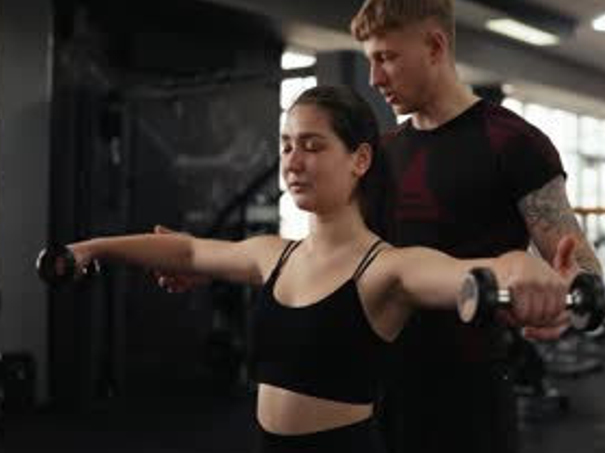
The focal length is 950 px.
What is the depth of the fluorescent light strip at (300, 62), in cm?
806.2
